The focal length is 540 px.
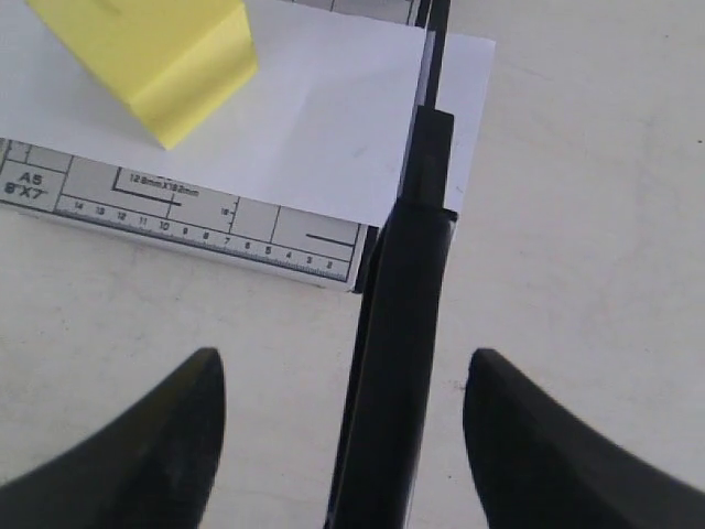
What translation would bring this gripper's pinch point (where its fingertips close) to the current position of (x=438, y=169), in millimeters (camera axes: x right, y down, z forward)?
(31, -56, 63)

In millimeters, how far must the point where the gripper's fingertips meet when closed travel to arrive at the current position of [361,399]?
24

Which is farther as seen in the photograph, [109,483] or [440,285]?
[440,285]

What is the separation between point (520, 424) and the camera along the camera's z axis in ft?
0.29

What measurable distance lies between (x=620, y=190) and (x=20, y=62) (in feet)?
1.07

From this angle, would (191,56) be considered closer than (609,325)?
Yes

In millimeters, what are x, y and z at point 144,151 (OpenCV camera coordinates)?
(-98, -40, 264)

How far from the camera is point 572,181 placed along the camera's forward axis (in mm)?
314

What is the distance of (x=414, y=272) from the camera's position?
0.16 meters

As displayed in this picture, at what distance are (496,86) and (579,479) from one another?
28.2 centimetres

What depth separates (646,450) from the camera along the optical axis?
0.966 feet

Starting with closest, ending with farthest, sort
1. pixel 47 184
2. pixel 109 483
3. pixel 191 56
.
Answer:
pixel 109 483 → pixel 191 56 → pixel 47 184

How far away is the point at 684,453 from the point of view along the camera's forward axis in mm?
295

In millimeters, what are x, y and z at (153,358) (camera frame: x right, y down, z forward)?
(-101, 65, 286)

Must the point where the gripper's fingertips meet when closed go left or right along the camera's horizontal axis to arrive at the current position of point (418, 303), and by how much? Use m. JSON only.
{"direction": "right", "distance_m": 0.020}

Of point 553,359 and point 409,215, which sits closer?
point 409,215

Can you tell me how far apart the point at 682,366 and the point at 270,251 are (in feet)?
0.77

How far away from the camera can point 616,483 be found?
71mm

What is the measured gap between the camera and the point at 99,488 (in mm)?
67

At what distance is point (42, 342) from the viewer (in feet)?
0.93

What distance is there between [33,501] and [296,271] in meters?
0.20

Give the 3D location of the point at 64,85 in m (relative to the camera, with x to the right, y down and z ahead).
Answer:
(-0.137, -0.072, 0.267)

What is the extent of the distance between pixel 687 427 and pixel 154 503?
1.021 feet

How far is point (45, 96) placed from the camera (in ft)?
0.87

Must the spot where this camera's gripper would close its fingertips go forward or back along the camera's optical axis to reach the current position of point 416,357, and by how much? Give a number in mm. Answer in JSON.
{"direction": "forward", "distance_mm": 26}

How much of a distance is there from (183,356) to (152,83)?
0.475 feet

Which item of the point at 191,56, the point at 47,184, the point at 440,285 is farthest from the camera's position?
the point at 47,184
